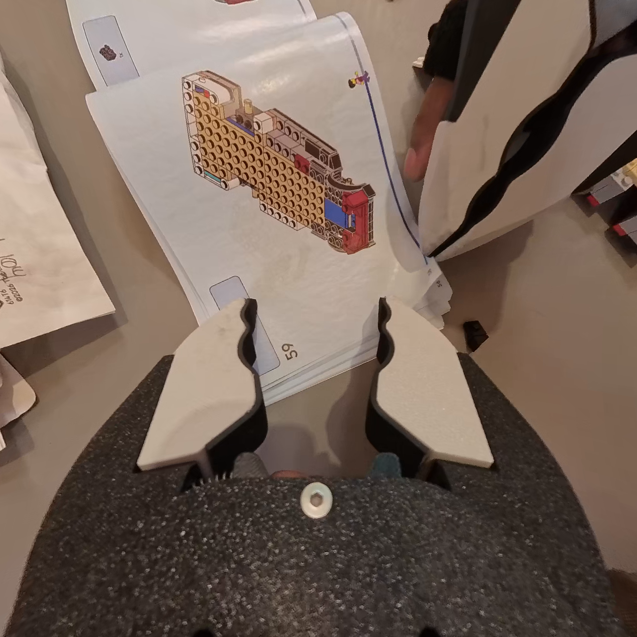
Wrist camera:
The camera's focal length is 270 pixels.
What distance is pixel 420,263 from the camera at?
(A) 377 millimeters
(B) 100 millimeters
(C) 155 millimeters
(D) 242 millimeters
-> (C)
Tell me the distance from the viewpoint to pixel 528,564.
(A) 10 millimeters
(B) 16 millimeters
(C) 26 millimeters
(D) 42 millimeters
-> (D)
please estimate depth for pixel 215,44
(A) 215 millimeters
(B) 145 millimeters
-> (B)
